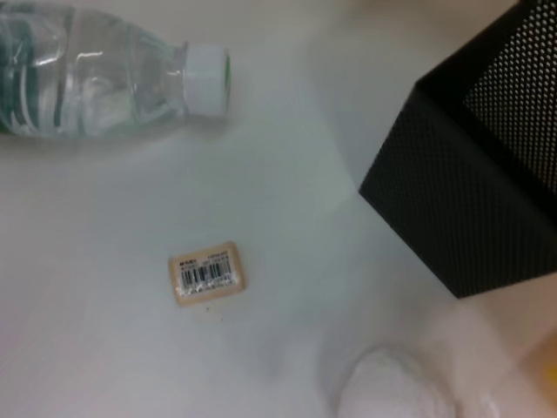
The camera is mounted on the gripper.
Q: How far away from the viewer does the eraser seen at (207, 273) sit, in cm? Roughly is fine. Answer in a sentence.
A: The distance from the camera to the eraser seen at (207, 273) is 25 cm.
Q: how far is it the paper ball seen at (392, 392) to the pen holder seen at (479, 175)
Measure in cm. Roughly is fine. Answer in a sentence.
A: Going straight from the paper ball seen at (392, 392) to the pen holder seen at (479, 175) covers 12 cm.
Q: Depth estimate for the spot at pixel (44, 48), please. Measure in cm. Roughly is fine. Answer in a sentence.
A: The camera is separated from the spot at pixel (44, 48) by 22 cm.
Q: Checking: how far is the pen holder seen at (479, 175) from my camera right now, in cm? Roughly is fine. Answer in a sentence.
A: By my estimate, the pen holder seen at (479, 175) is 16 cm from the camera.
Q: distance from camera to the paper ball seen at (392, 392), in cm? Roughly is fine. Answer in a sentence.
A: From where the picture was taken, the paper ball seen at (392, 392) is about 24 cm away.
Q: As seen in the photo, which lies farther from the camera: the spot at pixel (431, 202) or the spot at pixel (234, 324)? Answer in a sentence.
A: Of the spot at pixel (431, 202) and the spot at pixel (234, 324), the camera is farther from the spot at pixel (234, 324).
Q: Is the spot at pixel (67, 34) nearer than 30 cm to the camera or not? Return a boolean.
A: true
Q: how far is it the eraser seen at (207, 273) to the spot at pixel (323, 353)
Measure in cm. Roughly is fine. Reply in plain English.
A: Straight-line distance, the eraser seen at (207, 273) to the spot at pixel (323, 353): 7 cm.
